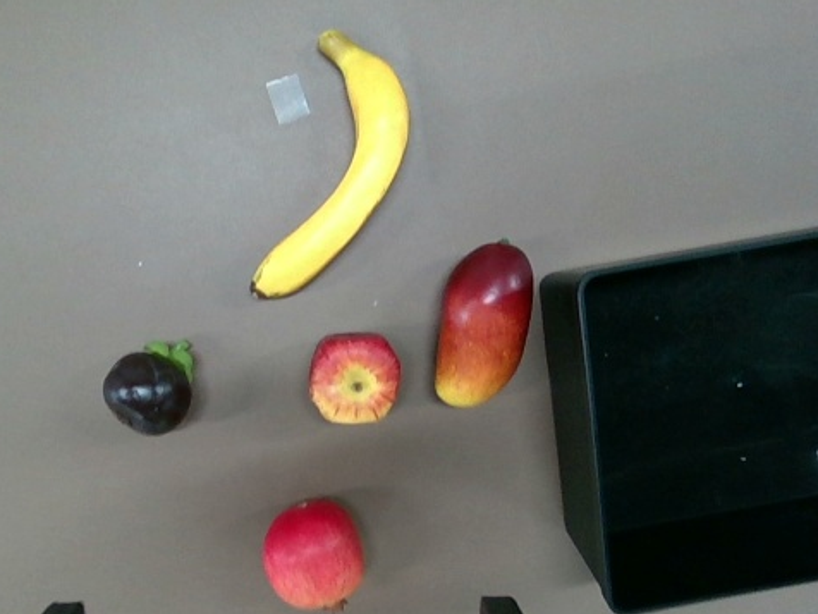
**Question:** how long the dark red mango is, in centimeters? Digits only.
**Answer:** 11.6

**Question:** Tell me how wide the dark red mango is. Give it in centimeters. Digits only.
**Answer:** 6.2

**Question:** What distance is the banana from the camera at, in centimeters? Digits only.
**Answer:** 46.2

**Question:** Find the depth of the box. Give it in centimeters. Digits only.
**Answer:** 52.2

